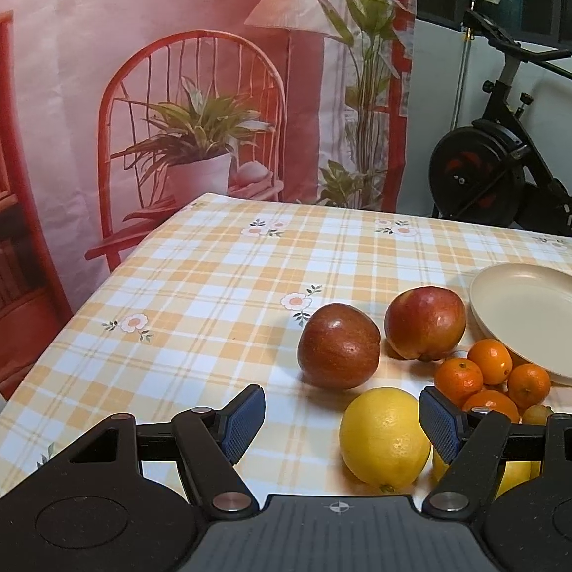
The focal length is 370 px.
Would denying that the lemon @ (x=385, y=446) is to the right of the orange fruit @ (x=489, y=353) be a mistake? No.
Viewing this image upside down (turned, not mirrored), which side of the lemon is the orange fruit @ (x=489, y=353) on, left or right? Left.
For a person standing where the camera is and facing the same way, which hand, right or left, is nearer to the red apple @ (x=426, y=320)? Right.
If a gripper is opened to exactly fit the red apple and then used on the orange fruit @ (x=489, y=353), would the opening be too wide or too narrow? Too wide.
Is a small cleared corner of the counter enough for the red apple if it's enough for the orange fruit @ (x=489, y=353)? No.
